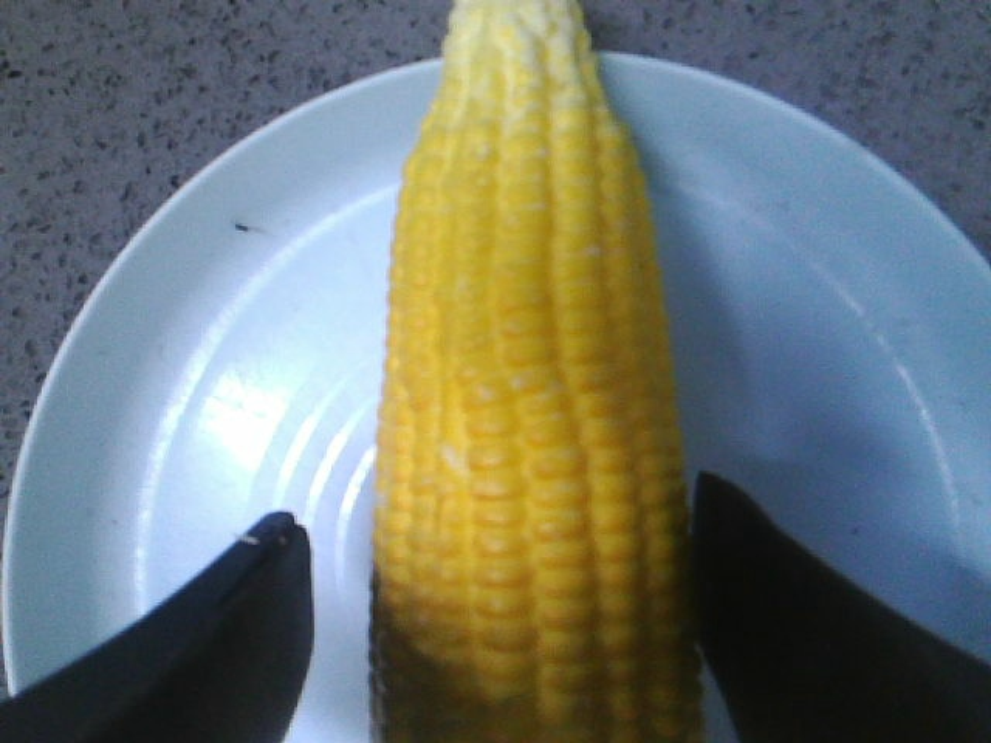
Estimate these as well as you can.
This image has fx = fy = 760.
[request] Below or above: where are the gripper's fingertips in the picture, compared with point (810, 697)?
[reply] In the picture, the gripper's fingertips are above point (810, 697).
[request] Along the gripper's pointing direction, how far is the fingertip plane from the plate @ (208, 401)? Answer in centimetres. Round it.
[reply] 4 cm in the pointing direction.
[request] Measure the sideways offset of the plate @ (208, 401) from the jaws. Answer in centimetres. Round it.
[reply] 6 cm to the left to line up with the plate @ (208, 401).
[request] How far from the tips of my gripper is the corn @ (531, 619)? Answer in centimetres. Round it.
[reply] That's about 2 cm.
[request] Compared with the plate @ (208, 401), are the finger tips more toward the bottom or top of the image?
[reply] The finger tips are closer to the bottom edge than the plate @ (208, 401).
